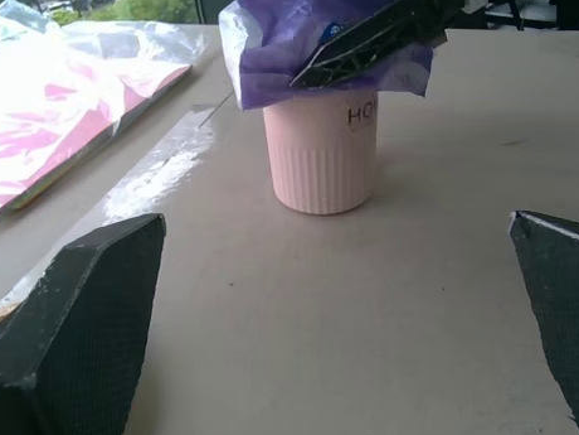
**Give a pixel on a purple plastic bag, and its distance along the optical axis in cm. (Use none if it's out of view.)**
(320, 34), 25.8 cm

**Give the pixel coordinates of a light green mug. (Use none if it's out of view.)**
none

